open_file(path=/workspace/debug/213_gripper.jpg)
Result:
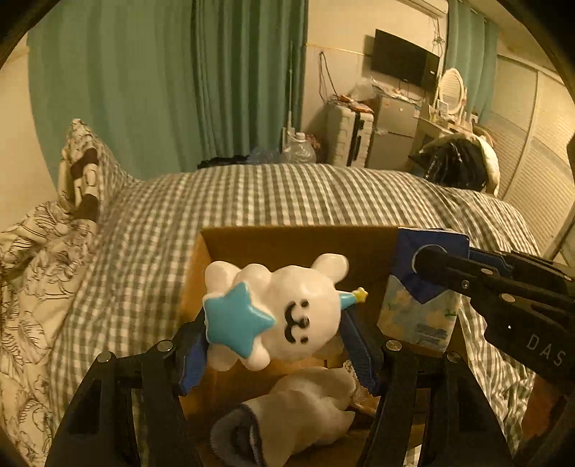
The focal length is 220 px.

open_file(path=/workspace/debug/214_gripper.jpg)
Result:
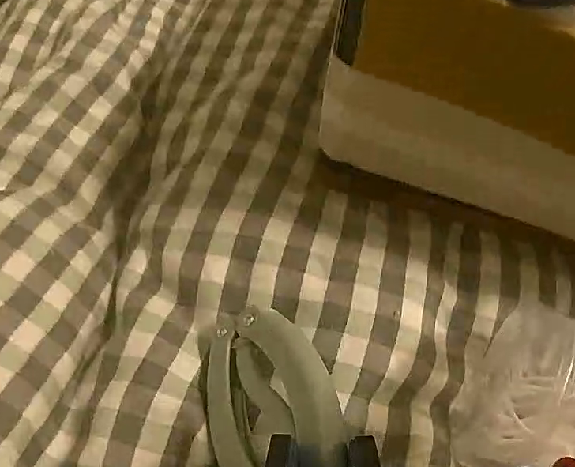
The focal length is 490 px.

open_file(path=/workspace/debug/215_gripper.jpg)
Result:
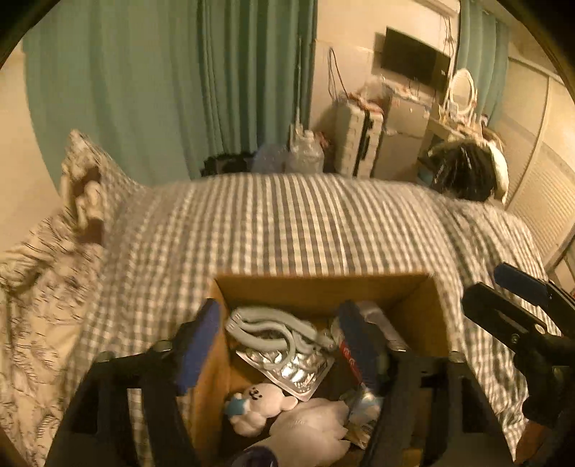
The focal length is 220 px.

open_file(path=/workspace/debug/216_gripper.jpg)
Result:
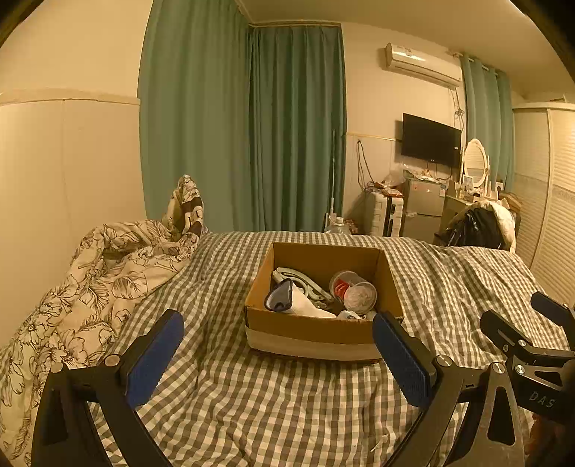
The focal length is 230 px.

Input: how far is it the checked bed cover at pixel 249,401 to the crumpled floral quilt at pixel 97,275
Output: 44.0 cm
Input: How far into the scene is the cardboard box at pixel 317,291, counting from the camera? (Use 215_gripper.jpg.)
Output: 20.3 cm
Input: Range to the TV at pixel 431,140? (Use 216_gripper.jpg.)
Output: 185.1 cm
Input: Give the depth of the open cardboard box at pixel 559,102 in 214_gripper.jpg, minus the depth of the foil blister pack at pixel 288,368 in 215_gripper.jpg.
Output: -8.0 cm
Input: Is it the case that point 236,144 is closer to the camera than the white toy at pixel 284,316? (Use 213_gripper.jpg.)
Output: No
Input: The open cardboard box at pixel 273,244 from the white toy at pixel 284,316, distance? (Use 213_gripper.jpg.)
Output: 12.2 cm
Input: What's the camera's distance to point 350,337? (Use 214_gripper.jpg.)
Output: 16.4 cm
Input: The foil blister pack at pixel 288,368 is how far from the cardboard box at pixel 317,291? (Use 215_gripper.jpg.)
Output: 9.4 cm
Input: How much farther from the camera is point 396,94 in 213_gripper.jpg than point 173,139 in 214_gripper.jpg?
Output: 112.5 cm
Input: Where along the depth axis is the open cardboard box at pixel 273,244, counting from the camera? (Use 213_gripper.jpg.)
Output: 20.0 cm
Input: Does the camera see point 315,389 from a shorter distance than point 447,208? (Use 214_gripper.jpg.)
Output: Yes
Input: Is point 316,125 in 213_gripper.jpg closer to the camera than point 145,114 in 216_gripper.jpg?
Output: No
